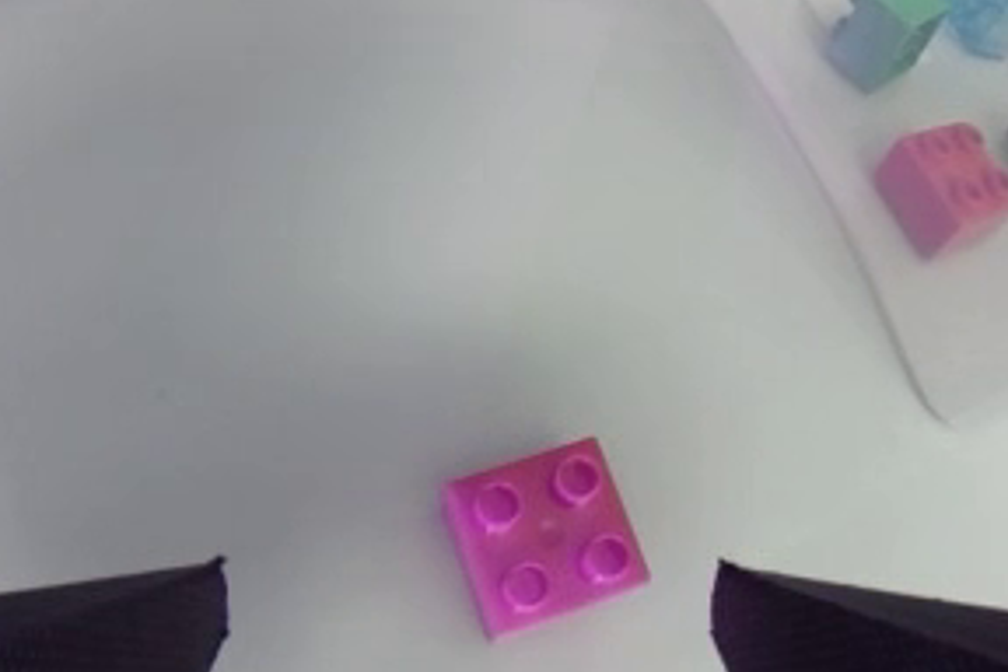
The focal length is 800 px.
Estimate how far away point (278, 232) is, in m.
0.190
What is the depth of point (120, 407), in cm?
17.0
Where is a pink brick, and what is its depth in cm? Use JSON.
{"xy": [551, 537], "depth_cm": 14.8}
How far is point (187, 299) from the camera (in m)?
0.181
